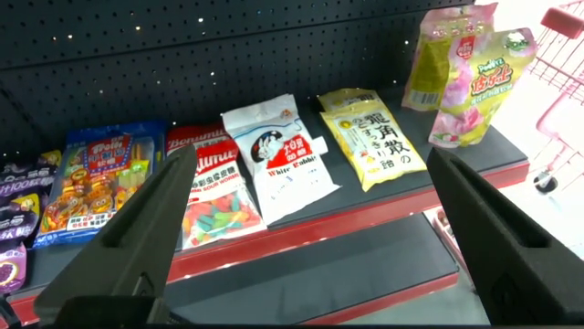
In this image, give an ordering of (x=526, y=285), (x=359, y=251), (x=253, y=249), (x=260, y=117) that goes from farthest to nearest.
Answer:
(x=359, y=251) → (x=260, y=117) → (x=253, y=249) → (x=526, y=285)

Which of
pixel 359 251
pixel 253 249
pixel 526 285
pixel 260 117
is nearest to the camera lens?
pixel 526 285

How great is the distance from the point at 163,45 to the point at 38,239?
35.0cm

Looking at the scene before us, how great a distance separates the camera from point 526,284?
0.243 ft

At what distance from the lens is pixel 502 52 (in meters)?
0.492

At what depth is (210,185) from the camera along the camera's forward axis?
475 mm

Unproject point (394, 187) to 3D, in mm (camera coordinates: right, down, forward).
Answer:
(177, 26, 509)

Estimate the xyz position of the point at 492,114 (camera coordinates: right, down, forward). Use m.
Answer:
(0.370, -0.107, 0.544)

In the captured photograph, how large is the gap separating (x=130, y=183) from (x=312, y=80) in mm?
404

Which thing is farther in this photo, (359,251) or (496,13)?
(359,251)

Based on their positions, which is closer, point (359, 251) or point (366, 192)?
point (366, 192)

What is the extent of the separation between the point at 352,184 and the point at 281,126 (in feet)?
0.538

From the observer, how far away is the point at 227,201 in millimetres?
468

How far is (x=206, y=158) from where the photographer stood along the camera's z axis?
19.40 inches

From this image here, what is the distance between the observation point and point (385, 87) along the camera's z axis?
70.0cm

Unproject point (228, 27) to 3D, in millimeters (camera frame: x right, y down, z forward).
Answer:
(-107, -250, 513)

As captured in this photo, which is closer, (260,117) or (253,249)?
(253,249)

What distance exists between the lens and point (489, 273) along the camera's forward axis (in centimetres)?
8.9

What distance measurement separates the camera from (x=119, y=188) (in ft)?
1.552

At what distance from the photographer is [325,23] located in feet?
1.826

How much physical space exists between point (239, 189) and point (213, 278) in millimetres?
432

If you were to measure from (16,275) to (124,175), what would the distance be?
18.6 centimetres

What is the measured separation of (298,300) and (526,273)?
2.500ft
